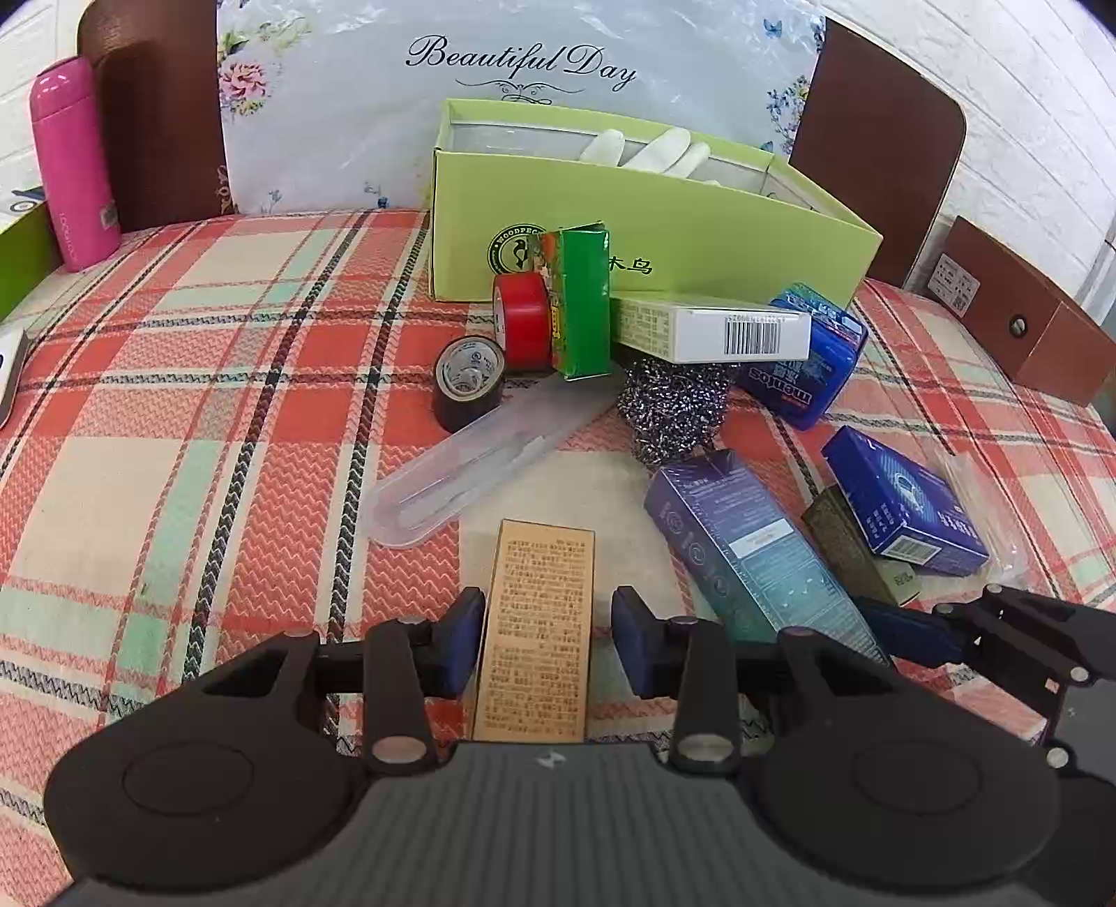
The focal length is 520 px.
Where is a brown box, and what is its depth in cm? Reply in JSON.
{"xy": [532, 681], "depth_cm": 12.2}
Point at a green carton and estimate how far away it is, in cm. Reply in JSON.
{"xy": [745, 237], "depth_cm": 25.8}
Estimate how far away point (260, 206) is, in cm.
35.4
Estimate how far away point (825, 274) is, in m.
0.283
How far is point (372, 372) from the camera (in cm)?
23.0
